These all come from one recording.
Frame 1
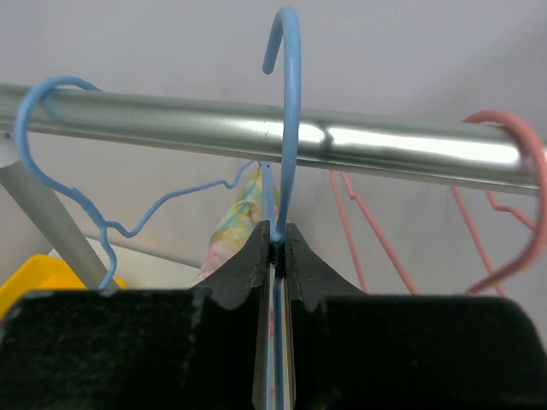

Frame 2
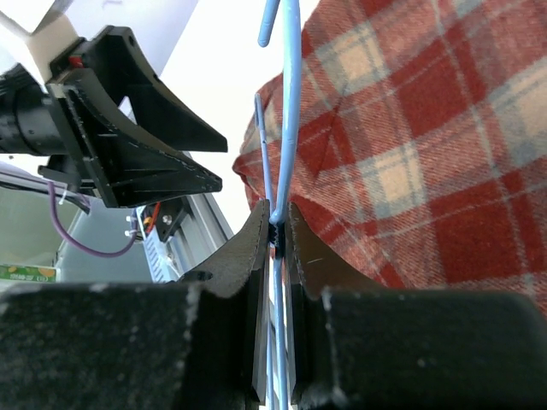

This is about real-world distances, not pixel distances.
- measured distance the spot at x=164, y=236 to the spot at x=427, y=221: 37cm
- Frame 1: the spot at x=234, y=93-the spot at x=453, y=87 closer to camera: the spot at x=453, y=87
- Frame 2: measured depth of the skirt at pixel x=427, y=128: 22cm
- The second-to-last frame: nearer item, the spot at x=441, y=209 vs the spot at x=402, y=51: the spot at x=402, y=51
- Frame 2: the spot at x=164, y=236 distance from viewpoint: 48cm
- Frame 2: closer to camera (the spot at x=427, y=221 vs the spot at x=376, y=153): the spot at x=427, y=221
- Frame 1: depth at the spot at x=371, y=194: 42cm
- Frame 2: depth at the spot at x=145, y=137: 22cm
